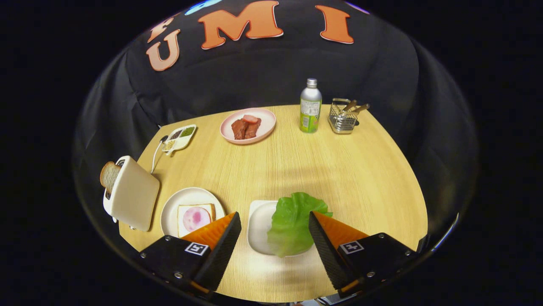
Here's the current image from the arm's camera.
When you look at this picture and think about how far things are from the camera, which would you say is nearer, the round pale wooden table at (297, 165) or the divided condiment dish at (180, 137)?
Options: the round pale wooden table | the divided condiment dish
the round pale wooden table
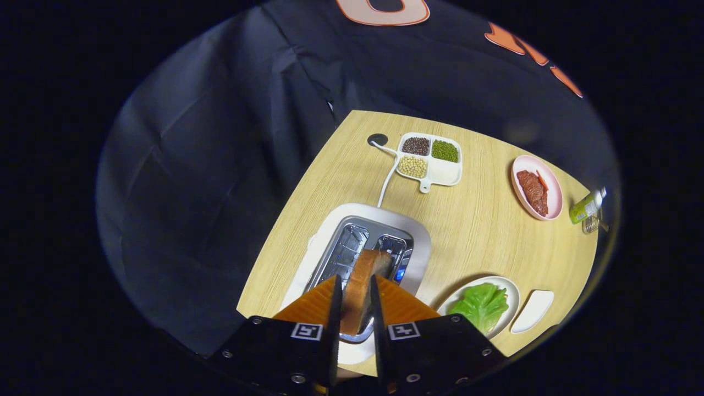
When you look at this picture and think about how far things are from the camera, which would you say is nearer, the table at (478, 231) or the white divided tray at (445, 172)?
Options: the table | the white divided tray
the table
